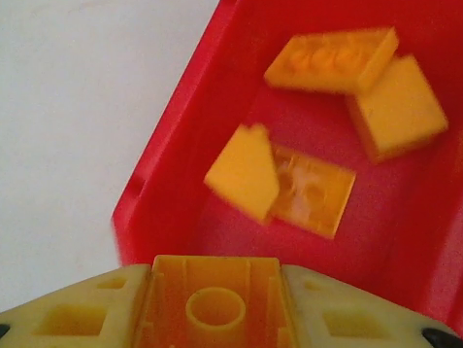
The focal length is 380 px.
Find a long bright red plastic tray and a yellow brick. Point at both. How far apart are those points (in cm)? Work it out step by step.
Long bright red plastic tray: at (428, 238), depth ~ 13.7 cm
Yellow brick: at (398, 117), depth ~ 17.4 cm
Offset across the image ~ 4.8 cm
Depth offset = 17.4 - 13.7 = 3.7 cm
Total distance = sqrt(offset across the image**2 + depth offset**2) = sqrt(4.8**2 + 3.7**2) = 6.1 cm
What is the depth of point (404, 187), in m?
0.195
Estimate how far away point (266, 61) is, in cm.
21.8
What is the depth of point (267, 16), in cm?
19.1
